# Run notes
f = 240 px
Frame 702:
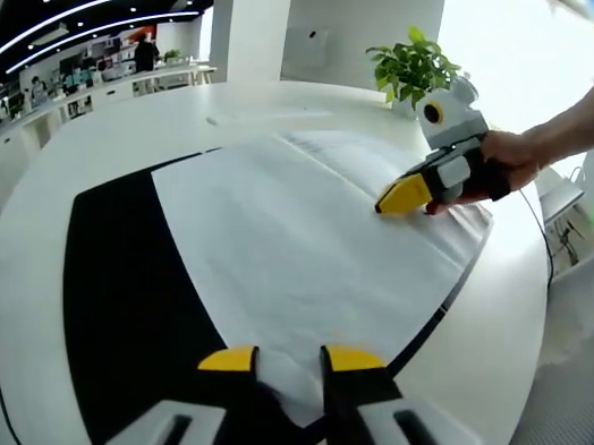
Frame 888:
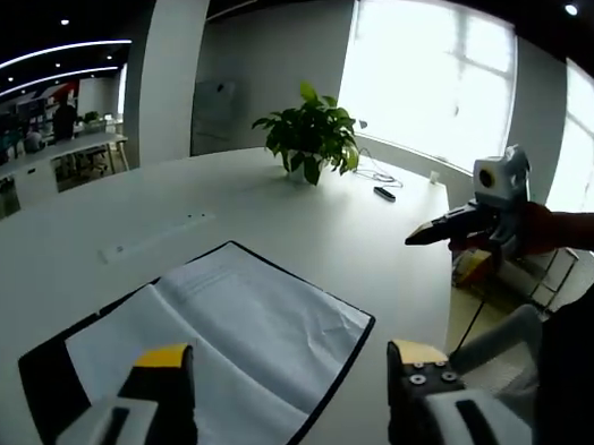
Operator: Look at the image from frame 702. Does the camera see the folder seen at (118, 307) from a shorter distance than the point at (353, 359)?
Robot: no
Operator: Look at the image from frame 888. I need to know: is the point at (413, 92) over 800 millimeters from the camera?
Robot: yes
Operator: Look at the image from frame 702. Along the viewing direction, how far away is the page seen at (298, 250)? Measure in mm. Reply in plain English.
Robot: In camera coordinates, the page seen at (298, 250) has a depth of 176 millimeters.
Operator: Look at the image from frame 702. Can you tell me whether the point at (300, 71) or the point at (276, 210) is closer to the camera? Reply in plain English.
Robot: In the comparison between the point at (300, 71) and the point at (276, 210), the closer to the camera is the point at (276, 210).
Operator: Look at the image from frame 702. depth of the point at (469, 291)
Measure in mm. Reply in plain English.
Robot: The z-distance from the camera to the point at (469, 291) is 168 millimeters.
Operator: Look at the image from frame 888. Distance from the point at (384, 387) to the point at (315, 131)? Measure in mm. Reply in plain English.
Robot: Straight-line distance, the point at (315, 131) to the point at (384, 387): 752 millimeters.
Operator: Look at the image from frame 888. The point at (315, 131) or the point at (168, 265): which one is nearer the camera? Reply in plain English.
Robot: Comparing the point at (315, 131) with the point at (168, 265), the nearer to the camera is the point at (168, 265).
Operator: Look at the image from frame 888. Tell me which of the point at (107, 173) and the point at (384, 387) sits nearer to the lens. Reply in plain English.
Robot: In the depth comparison of the point at (107, 173) and the point at (384, 387), the closer one is the point at (384, 387).
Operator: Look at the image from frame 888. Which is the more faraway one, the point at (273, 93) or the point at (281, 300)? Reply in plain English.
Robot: Between the point at (281, 300) and the point at (273, 93), the one that lies farther from the camera is the point at (273, 93).
